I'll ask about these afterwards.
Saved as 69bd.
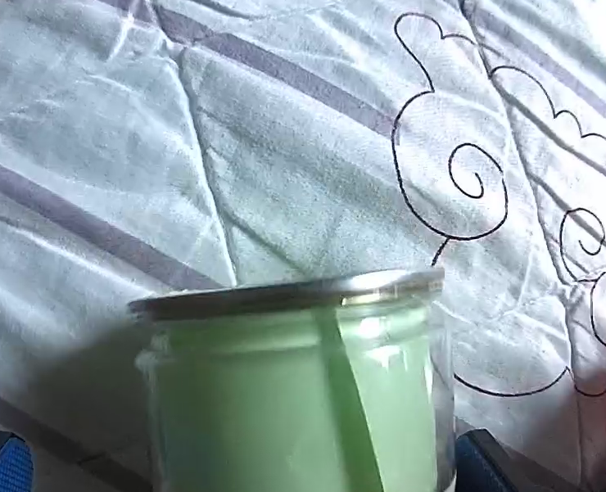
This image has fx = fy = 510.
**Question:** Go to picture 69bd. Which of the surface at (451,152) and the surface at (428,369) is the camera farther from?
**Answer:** The surface at (451,152).

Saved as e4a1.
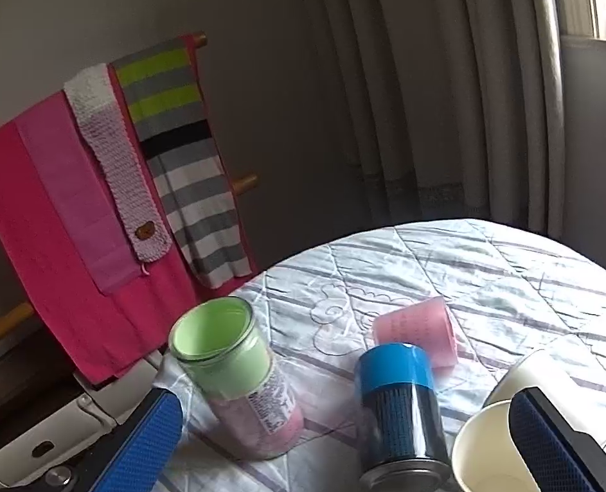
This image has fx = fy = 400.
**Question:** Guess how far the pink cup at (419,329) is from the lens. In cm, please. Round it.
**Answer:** Roughly 31 cm.

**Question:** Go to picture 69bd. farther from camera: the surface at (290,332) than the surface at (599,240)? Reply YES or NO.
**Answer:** NO.

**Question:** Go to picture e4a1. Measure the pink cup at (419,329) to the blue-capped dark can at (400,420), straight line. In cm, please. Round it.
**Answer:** Roughly 9 cm.

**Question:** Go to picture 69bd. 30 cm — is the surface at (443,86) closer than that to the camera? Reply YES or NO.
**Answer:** YES.

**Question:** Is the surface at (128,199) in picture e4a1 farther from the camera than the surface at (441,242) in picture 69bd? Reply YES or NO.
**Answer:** YES.

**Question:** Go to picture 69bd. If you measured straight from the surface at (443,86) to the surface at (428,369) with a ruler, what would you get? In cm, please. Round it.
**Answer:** Roughly 9 cm.

